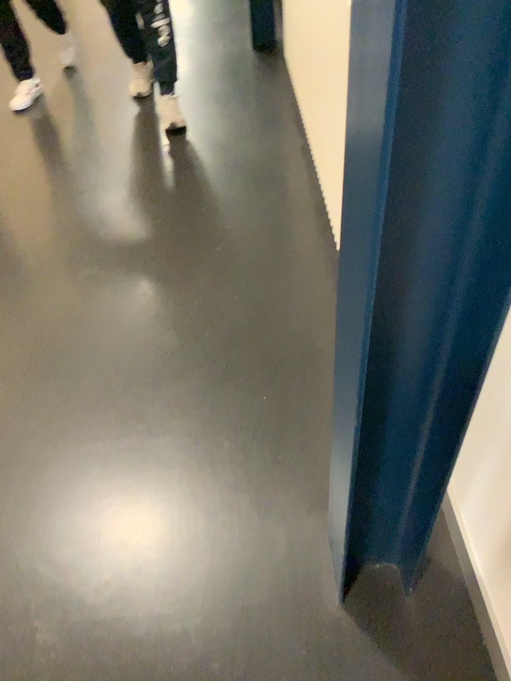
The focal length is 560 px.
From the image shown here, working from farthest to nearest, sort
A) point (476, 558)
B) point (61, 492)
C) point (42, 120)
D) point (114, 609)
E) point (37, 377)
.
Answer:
point (42, 120), point (37, 377), point (61, 492), point (114, 609), point (476, 558)

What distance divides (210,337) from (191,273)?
13.2 inches

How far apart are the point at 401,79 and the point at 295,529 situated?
3.54 ft

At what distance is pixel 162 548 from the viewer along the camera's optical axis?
1335 millimetres

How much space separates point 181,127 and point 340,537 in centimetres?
238

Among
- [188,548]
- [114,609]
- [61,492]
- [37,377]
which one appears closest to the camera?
[114,609]

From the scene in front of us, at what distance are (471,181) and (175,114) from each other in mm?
2622

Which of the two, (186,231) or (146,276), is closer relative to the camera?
(146,276)

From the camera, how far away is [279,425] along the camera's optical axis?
156 cm

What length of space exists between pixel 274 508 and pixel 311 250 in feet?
3.41

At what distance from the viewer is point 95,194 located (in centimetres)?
249

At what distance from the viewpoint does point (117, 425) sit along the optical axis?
160 cm

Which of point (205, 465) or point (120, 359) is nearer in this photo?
point (205, 465)

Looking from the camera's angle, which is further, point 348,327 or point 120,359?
point 120,359

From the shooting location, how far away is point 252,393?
5.38ft

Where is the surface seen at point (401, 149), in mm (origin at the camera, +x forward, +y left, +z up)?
(560, -146, 183)

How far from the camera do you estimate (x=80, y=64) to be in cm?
363

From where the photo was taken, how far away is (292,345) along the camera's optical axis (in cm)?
176

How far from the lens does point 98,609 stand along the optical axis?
1.25 m

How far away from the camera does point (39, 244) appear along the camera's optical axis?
2256 millimetres

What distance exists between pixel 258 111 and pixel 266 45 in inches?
33.9

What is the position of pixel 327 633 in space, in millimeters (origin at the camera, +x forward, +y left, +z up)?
(1180, -153, -627)

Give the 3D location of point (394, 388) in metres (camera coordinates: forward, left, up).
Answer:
(0.80, -0.20, -0.08)
